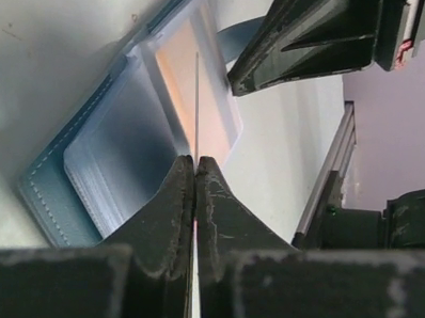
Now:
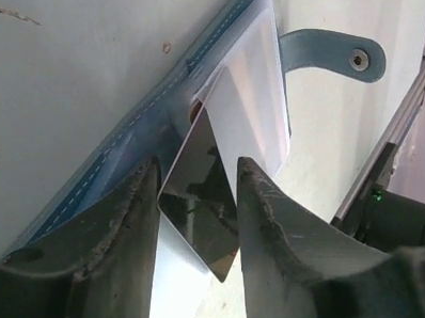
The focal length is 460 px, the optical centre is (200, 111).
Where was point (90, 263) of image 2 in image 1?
on the gripper
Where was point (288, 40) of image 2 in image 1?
[223, 34]
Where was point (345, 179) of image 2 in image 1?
[299, 194]
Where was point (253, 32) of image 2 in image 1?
[194, 12]
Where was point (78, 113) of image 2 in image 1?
[80, 45]
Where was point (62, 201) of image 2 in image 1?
[75, 109]
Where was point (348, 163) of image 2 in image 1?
[298, 179]
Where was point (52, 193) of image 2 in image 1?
[68, 102]
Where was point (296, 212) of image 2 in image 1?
on the gripper
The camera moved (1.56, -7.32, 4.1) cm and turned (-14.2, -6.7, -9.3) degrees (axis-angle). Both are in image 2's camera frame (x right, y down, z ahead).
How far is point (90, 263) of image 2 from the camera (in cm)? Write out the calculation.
Same point in image 1: it moves with the camera, so can't triangulate
Depth by eye ≈ 6.7 cm
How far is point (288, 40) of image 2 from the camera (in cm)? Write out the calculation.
Same point in image 1: (223, 34)
Lens distortion: small
With the camera's turn undone = (223, 34) rotated by (14.2, 6.7, 9.3) degrees = (305, -83)
Shift in y = -83 − 40 = -123 px
Pixels from centre = -83 − 111 = -194 px
Depth = (focal length × move down − pixels from centre × move ahead) ÷ shift = (460 × (-7.32) − (-194) × 4.1) ÷ (-123) = (-3367.2 − (-795.4)) ÷ (-123) = -2571.8 ÷ (-123) = 20.9 cm
